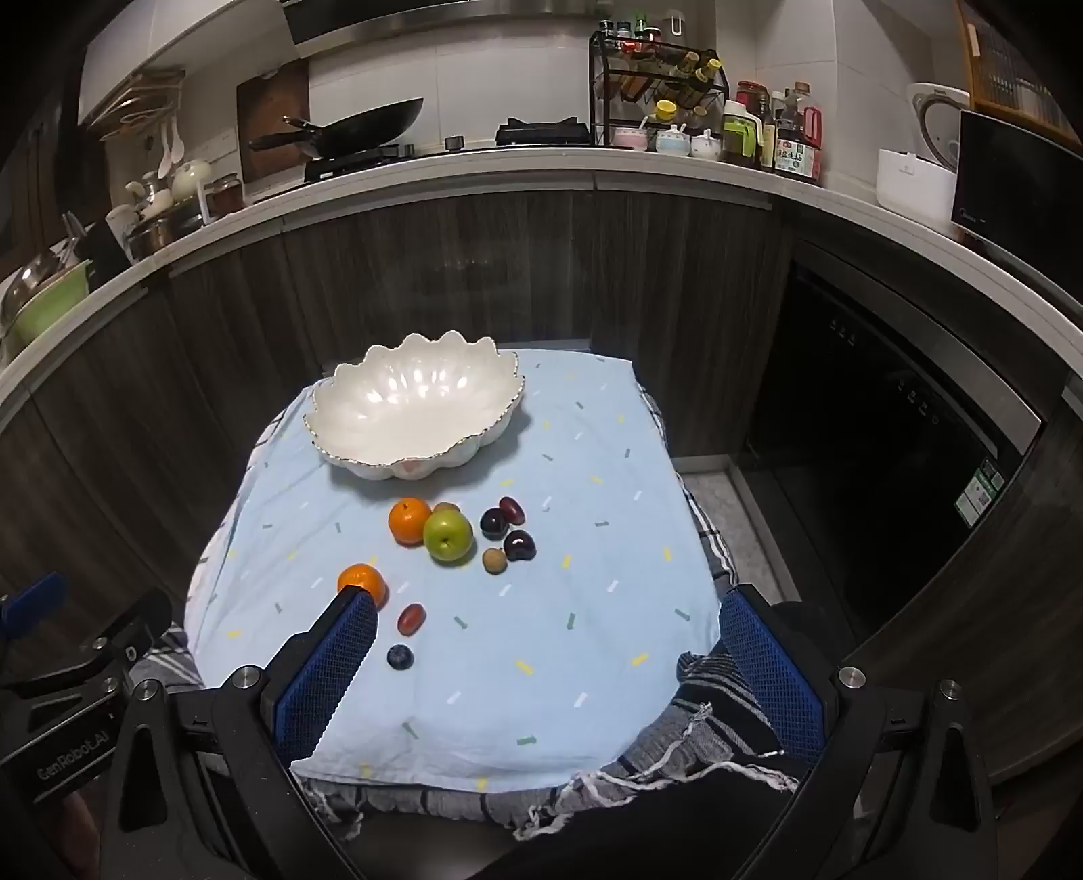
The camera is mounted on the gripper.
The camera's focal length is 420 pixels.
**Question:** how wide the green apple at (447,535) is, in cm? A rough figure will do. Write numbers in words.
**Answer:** five centimetres

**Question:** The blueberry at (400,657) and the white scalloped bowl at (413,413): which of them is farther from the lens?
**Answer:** the white scalloped bowl

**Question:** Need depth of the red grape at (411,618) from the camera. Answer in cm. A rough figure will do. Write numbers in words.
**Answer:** thirty-three centimetres

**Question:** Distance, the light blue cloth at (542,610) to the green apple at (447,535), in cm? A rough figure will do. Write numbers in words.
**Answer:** eleven centimetres

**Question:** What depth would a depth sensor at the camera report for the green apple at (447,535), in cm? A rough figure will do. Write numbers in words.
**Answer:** thirty-seven centimetres

